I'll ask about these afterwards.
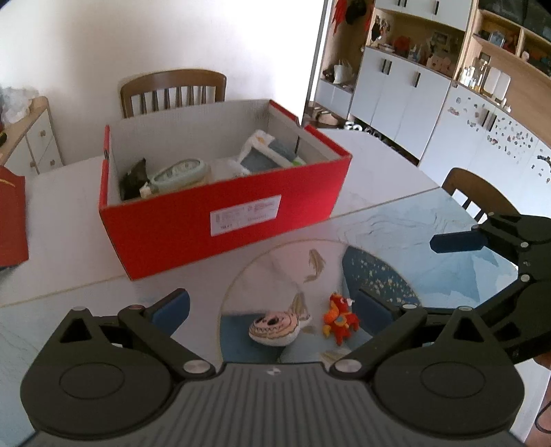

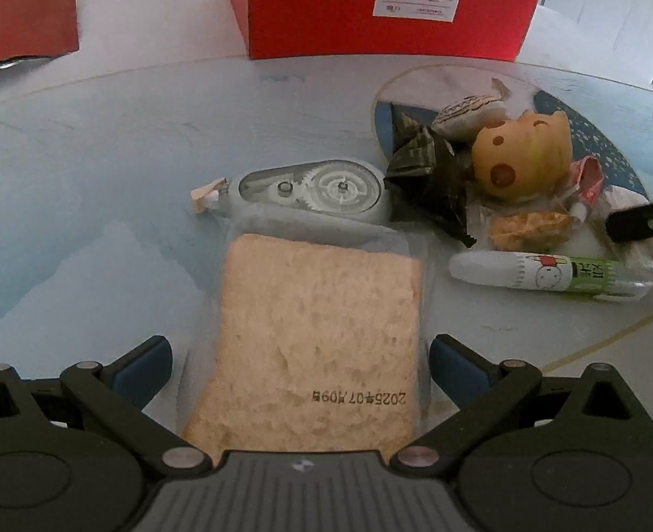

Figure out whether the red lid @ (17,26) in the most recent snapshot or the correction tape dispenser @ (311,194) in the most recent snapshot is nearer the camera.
The correction tape dispenser
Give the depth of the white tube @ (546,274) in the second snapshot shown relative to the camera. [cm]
17.7 cm
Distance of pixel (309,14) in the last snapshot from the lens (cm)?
26.5 cm
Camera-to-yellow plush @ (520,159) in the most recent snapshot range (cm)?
19.0 cm
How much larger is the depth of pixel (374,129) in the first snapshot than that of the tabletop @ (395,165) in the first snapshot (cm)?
183.5 cm
